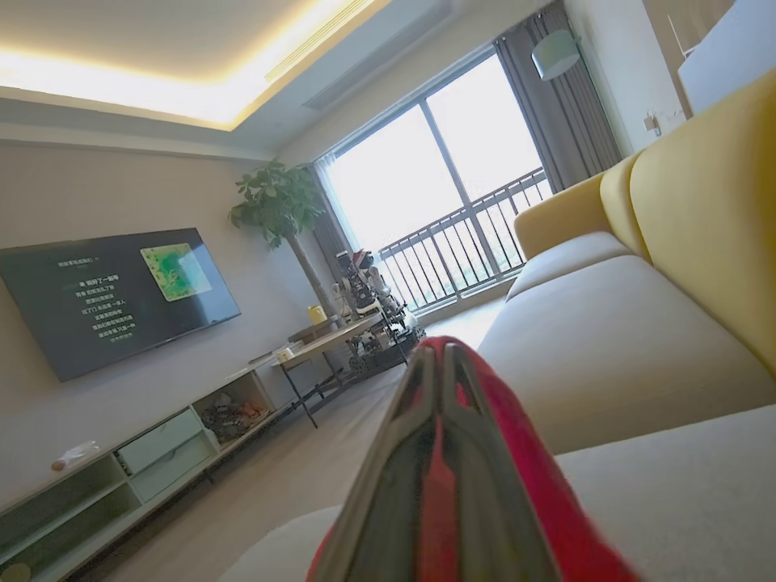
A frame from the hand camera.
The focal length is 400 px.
(1) What size is the wall-mounted television along its longest edge? Answer in m. Just the number.
Solution: 1.23
(2) For my lab report, what is the width of the wall-mounted television? Answer in m. Just the number.
Solution: 0.74
(3) Which is at less depth: the potted tree or the wall-mounted television?
Solution: wall-mounted television
(4) Quick one: depth of the warm light strip? Answer in m. Just the number.
Solution: 2.31
